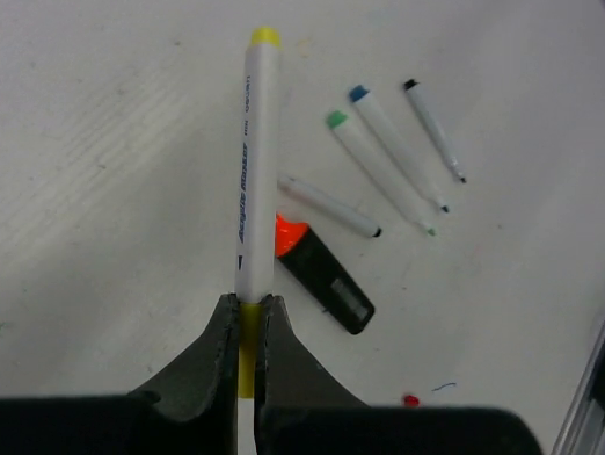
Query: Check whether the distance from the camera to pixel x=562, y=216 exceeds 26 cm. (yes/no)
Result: yes
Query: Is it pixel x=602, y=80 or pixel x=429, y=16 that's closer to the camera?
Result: pixel x=429, y=16
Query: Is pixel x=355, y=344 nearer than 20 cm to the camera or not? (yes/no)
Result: no
